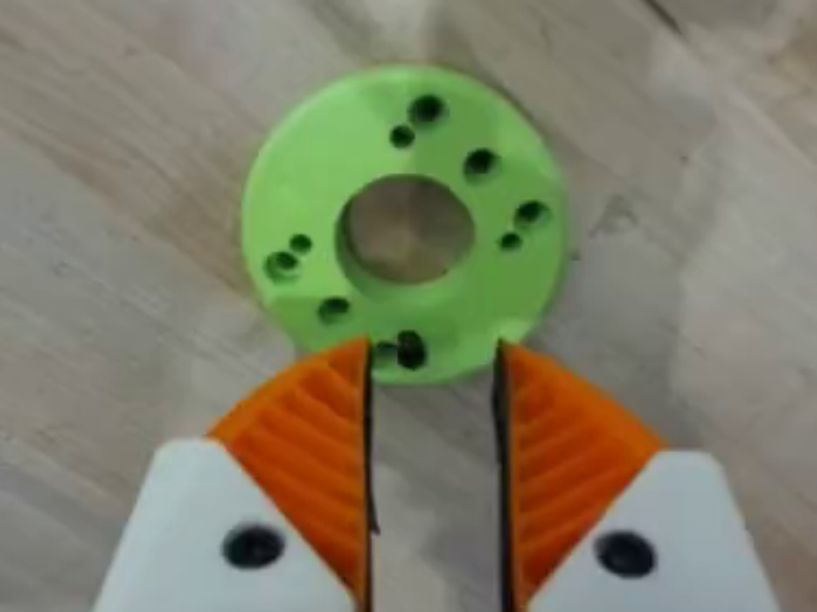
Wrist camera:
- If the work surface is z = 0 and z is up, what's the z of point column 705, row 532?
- Roughly 14.8cm.
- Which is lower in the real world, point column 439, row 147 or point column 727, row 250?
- Point column 727, row 250.
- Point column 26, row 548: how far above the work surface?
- Roughly 0.0cm.
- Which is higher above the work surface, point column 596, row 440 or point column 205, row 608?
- Point column 205, row 608.
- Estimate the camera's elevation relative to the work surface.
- Roughly 22.4cm.
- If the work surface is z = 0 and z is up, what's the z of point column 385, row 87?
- Roughly 1.9cm.
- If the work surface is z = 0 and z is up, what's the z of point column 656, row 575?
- Roughly 15.5cm.
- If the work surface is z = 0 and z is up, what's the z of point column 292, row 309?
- Roughly 1.8cm.
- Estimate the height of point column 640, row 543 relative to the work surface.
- Roughly 14.9cm.
